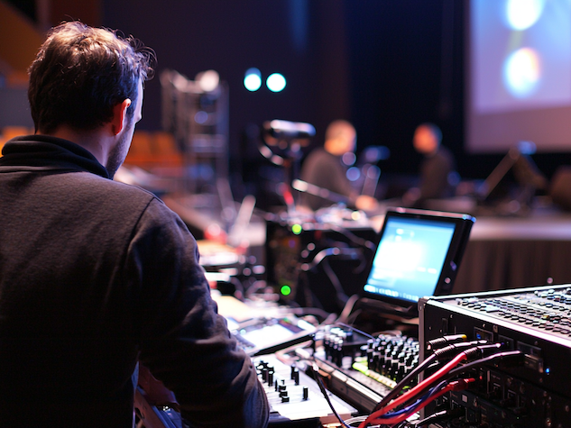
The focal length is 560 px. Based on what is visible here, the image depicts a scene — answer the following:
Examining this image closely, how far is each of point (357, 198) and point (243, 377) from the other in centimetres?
462

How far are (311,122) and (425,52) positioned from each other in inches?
110

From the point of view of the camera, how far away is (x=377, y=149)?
36.4ft

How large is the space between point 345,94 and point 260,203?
486cm

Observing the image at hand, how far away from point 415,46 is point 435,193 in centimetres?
531

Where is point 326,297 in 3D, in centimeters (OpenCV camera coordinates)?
(15, 30, 201)

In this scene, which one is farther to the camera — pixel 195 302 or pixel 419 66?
pixel 419 66

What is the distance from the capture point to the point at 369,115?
11.2 metres

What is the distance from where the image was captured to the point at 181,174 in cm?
951

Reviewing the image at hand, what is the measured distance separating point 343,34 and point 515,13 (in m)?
3.97

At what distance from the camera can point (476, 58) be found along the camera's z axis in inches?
337

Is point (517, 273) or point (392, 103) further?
point (392, 103)

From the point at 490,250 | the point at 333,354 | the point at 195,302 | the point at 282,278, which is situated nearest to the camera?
the point at 195,302

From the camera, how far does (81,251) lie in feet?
2.68

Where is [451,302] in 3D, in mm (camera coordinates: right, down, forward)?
(312, 166, 1038)

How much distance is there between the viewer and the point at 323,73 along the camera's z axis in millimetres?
11547

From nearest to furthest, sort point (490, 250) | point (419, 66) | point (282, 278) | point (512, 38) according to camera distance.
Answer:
point (282, 278), point (490, 250), point (512, 38), point (419, 66)

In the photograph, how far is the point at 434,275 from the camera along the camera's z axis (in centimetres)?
141

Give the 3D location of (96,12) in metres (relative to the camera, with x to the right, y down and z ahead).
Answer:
(-3.59, -3.83, 10.63)

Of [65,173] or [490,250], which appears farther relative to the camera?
[490,250]

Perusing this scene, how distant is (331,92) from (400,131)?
1.62 metres

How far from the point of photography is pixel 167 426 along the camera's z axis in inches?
42.4

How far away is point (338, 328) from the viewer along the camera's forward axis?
1.50 meters
